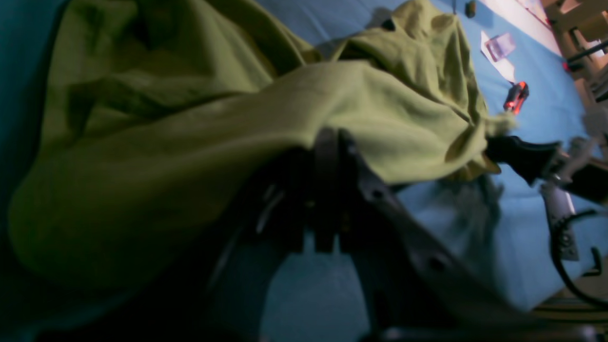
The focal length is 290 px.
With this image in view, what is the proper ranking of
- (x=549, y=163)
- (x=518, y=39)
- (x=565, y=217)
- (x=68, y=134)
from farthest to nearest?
(x=518, y=39) → (x=565, y=217) → (x=549, y=163) → (x=68, y=134)

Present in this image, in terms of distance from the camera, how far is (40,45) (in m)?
0.192

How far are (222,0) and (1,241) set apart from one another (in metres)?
0.232

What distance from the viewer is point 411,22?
368mm

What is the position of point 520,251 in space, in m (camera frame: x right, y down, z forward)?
(0.331, 0.123, 0.413)

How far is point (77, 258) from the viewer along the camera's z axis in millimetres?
132

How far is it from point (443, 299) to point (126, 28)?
261 millimetres

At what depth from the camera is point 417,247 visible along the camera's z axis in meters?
0.061

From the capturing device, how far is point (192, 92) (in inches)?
8.21

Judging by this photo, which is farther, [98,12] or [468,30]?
[468,30]

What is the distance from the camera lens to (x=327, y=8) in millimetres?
356

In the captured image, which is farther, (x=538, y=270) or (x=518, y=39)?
(x=518, y=39)

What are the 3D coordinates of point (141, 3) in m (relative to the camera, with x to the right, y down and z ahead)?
(-0.121, -0.126, 0.223)

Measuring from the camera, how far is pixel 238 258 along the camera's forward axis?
0.220ft

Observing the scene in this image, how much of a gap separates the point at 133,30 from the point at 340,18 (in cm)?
24.0

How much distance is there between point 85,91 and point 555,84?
3.751 ft

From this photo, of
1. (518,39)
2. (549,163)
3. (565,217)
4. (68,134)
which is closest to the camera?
(68,134)

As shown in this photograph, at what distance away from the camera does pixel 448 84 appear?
416mm

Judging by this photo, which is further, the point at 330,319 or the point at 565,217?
the point at 565,217

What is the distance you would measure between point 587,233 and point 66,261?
857 millimetres

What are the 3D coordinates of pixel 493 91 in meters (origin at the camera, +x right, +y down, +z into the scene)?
(0.382, -0.161, 0.553)

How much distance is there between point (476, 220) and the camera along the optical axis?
1.242ft

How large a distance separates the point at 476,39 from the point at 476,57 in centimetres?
6.1
